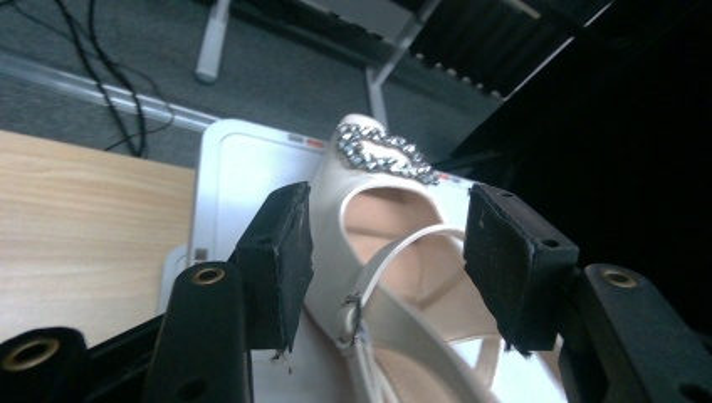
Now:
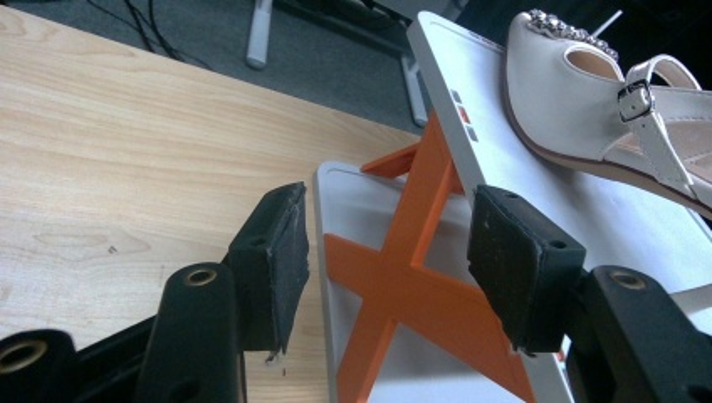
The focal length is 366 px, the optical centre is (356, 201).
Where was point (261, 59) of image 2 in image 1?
[211, 74]
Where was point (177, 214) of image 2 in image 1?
out of view
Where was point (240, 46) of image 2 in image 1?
[191, 59]
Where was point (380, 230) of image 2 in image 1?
hidden
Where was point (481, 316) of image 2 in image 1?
out of view
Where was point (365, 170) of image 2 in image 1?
hidden
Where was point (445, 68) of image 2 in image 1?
[210, 209]
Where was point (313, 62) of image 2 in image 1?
[270, 76]
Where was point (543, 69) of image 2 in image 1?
[322, 215]
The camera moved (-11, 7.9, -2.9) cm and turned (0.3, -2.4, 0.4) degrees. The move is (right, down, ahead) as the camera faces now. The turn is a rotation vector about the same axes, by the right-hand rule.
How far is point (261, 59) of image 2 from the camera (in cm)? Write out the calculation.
Same point in image 1: (211, 74)
Lens distortion: small
With the camera's turn undone = (211, 74) rotated by (-0.3, 2.4, -0.4) degrees = (228, 79)
Disparity in x = 228 - 261 = -33 px
Pixels from centre = 228 - 356 = -128 px
Depth = (focal length · move right - pixels from centre · move ahead) / disparity = (366 · (-11) - (-128) · (-2.9)) / (-33) = (-4026 - 371.2) / (-33) = -4397.2 / (-33) = 133.2 cm
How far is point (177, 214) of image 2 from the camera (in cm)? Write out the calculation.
Same point in image 1: out of view, so can't triangulate
Estimated depth ≈ 26.4 cm
